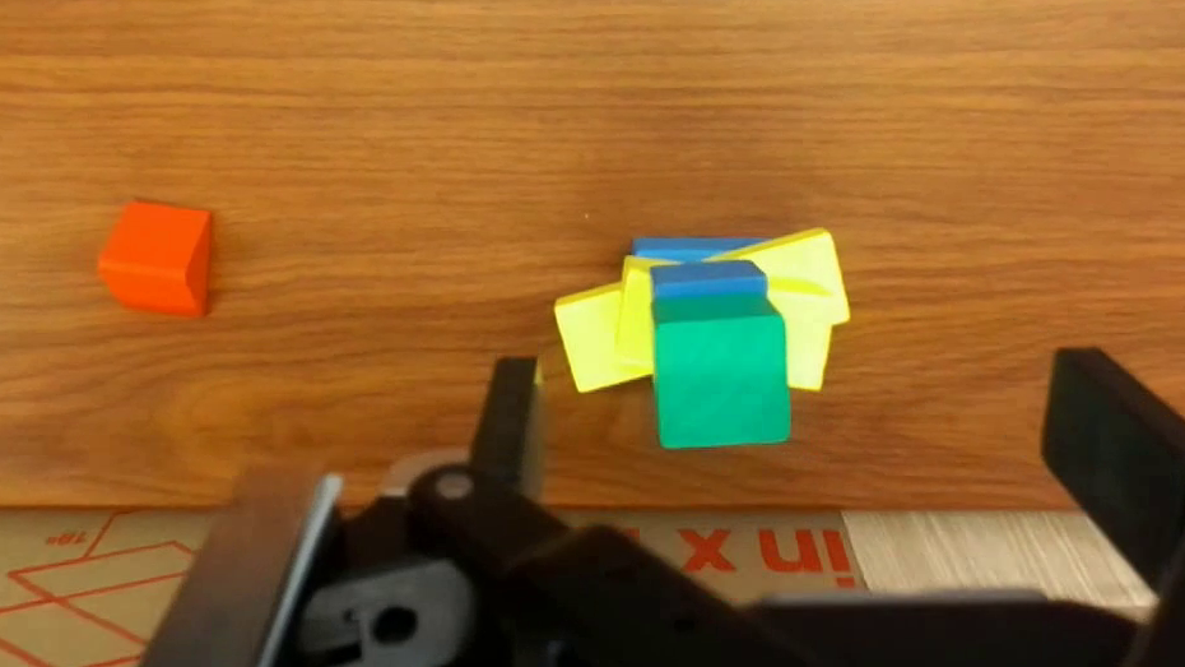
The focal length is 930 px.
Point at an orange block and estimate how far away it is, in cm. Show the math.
Location: (156, 254)
Opposite edges: (149, 311), (162, 205)
Size in pixels = sqrt((162 - 149)**2 + (311 - 205)**2) = 107 px
Physical size ~ 3.8 cm
Distance from the camera = focal length * physical size / size in pixels = 930 * 3.8 / 107 = 33.0 cm
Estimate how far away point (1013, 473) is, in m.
0.367
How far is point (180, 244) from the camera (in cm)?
32.8
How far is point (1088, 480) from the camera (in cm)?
14.6
